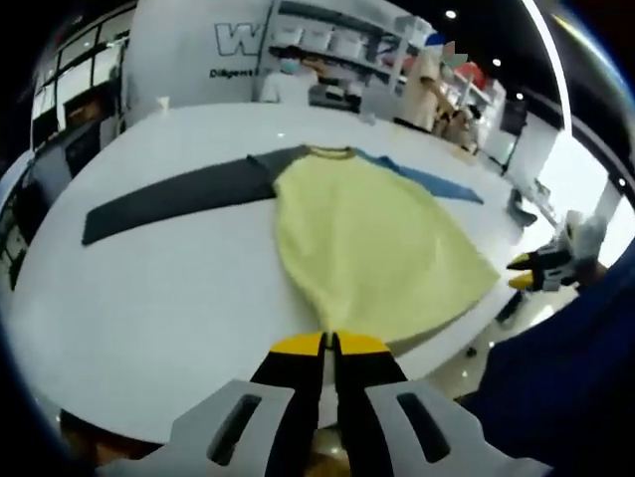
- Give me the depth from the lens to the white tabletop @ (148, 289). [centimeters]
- around 15.3 centimeters
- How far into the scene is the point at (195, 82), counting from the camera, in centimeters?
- around 169.5 centimeters
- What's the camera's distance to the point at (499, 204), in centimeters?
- around 57.7 centimeters
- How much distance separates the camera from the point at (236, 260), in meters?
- around 0.203 meters
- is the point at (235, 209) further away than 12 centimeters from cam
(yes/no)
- yes
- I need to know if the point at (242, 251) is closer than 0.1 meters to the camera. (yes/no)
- no
